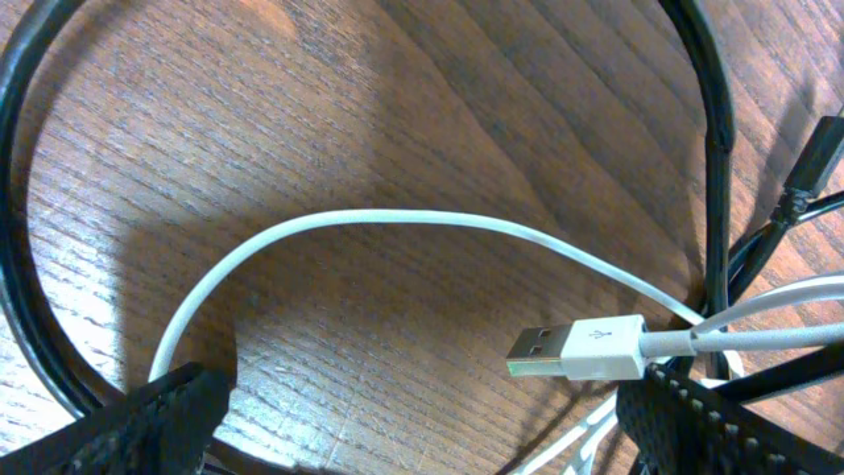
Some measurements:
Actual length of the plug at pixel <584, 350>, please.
About 30mm, I think.

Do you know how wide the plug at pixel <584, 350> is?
Best guess: 14mm.

